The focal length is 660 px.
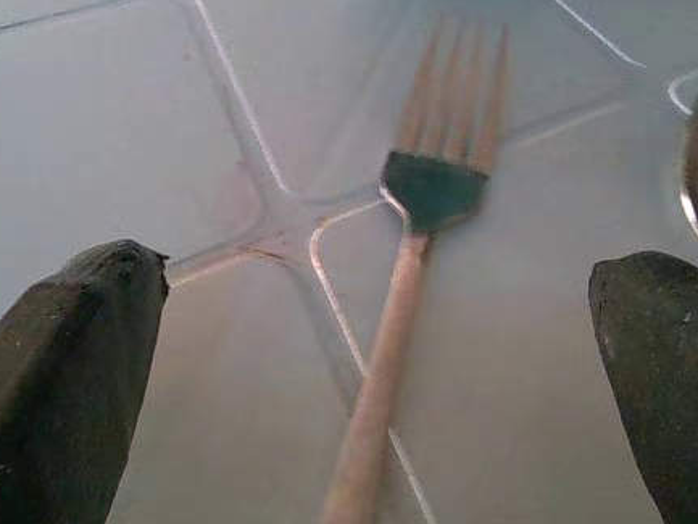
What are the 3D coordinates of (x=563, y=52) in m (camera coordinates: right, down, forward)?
(0.056, -0.055, 0.173)

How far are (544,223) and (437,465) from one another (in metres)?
0.06

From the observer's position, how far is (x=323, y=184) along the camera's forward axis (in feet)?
0.45

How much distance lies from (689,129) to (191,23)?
0.13 meters

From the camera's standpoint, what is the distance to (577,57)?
17.2 centimetres

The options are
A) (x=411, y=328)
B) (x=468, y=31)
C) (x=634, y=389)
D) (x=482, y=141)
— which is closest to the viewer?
(x=634, y=389)

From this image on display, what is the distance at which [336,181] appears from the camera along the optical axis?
13.8cm

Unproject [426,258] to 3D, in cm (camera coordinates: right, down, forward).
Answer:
(1.5, -0.1, 12.6)

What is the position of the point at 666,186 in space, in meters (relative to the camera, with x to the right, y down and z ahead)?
(0.068, -0.016, 0.142)

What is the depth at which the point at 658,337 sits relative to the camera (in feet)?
0.27

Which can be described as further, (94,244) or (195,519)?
(94,244)

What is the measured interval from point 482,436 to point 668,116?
0.323ft

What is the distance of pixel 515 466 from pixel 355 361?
0.097 feet

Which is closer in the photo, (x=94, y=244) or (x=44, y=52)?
(x=94, y=244)

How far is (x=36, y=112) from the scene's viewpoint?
14.9 cm

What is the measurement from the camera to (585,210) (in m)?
0.14

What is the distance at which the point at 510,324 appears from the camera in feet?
0.38

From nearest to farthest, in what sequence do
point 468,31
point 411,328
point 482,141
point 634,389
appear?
point 634,389
point 411,328
point 482,141
point 468,31

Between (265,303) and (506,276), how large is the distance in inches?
1.79

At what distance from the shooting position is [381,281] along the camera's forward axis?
0.12 metres

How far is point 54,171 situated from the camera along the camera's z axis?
137 millimetres

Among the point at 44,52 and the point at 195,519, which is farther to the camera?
the point at 44,52

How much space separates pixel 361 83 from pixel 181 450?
100 millimetres
